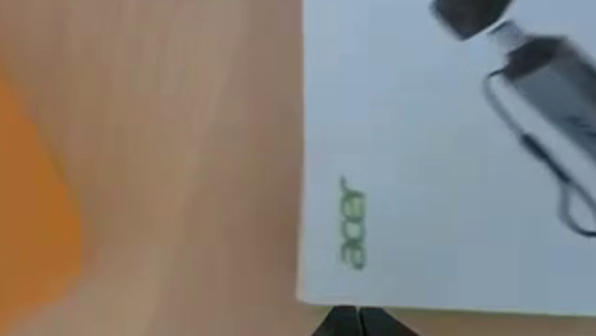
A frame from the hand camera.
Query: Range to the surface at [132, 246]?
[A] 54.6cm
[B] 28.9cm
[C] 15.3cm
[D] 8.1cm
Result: [C] 15.3cm
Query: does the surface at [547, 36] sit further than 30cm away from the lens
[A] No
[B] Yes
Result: [A] No
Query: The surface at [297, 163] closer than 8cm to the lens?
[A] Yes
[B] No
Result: [B] No
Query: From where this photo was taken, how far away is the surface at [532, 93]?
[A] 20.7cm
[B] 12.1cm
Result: [B] 12.1cm
